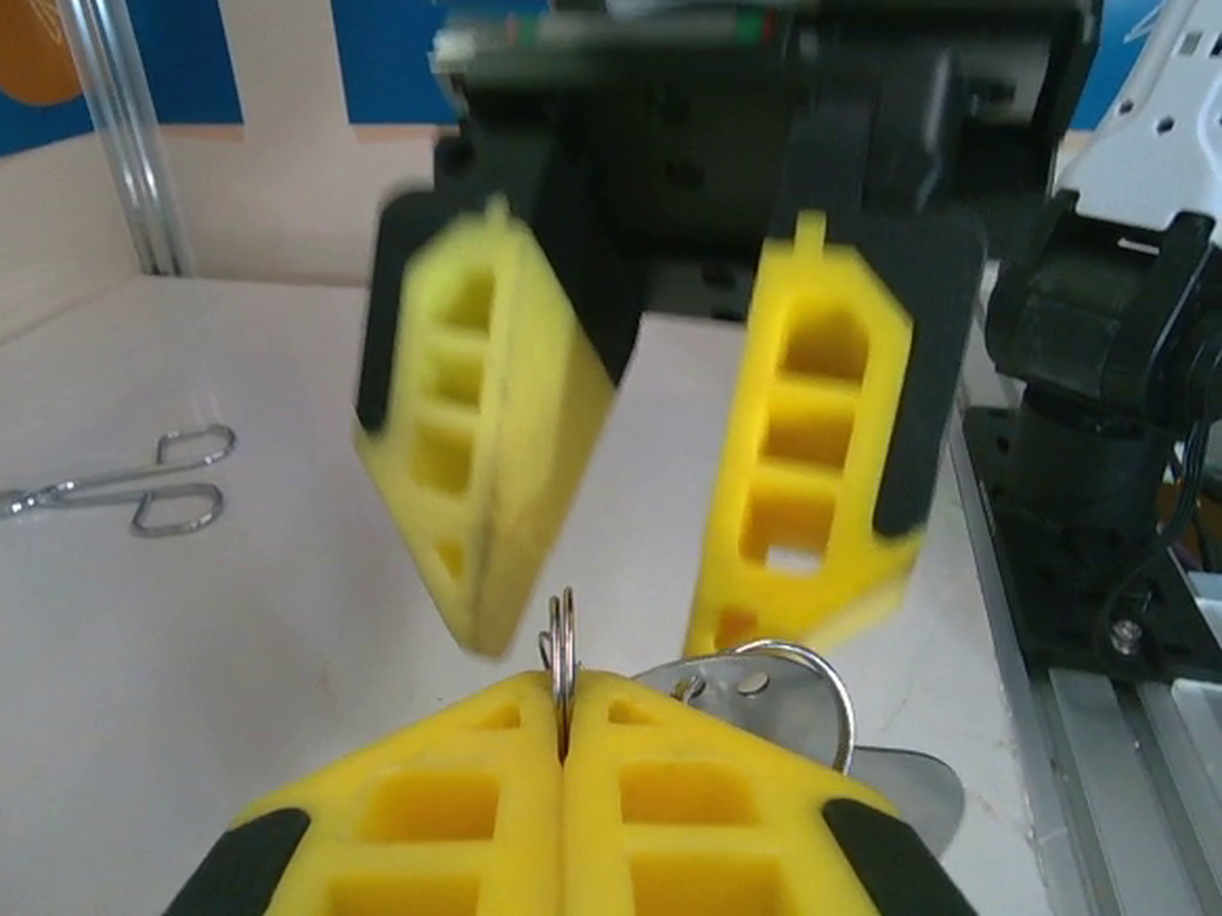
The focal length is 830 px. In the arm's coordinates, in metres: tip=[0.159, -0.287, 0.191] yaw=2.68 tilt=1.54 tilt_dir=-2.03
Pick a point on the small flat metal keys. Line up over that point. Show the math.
Small flat metal keys: pixel (793, 707)
Spot straight below the gripper: below the image
Error right in the image: about 0.028 m
Error up in the image: about 0.006 m
Image right, in the arm's axes = (cos(yaw), sin(yaw)) = (cos(2.68), sin(2.68)) = (-0.895, 0.445)
Image up, in the arm's axes = (-sin(yaw), cos(yaw)) = (-0.445, -0.895)
Move = error right * image right + error up * image up = 0.028 * (-0.895, 0.445) + 0.006 * (-0.445, -0.895) = (-0.028, 0.007) m
Goal = tip + move = (0.159, -0.287) + (-0.028, 0.007) = (0.131, -0.280) m
Length of the move = sqrt((-0.028)^2 + 0.007^2) = 0.029 m
Lined up already (within 0.02 m)? 0.029 >= 0.02, so no
